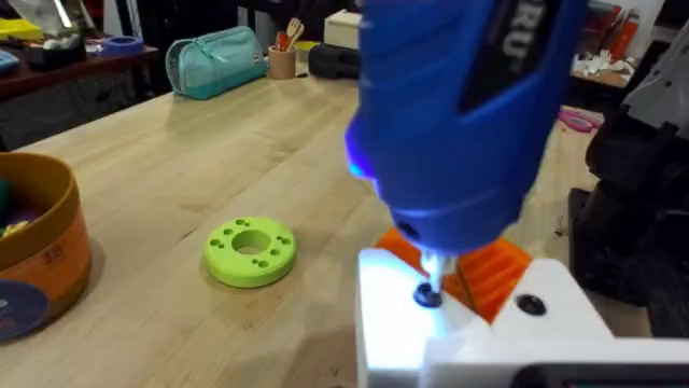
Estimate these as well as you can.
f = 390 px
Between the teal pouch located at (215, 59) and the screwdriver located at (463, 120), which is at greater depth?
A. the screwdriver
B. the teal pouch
B. the teal pouch
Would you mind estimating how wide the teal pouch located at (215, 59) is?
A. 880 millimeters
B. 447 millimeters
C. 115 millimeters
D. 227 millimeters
C. 115 millimeters
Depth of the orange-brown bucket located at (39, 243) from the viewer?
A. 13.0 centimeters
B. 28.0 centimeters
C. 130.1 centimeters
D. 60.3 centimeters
B. 28.0 centimeters
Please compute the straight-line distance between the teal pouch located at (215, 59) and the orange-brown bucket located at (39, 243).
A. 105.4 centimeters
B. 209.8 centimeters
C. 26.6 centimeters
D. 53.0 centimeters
D. 53.0 centimeters
